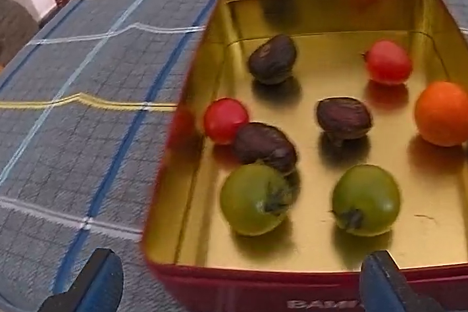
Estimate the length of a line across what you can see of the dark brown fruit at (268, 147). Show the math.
True size ≈ 3.6 cm
Endpoints: (234, 138), (297, 155)
Size in pixels = √((297 - 234)² + (155 - 138)²) = 65 px
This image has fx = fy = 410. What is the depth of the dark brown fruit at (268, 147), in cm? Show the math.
Distance from the camera = focal length · true size / size in pixels = 410 · 3.6 / 65 = 22.7 cm
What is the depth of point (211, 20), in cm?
29.0
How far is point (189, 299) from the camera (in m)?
0.180
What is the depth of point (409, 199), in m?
0.213
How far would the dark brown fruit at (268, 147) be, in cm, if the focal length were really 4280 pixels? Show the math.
Distance from the camera = focal length · true size / size in pixels = 4280 · 3.6 / 65 = 237.0 cm
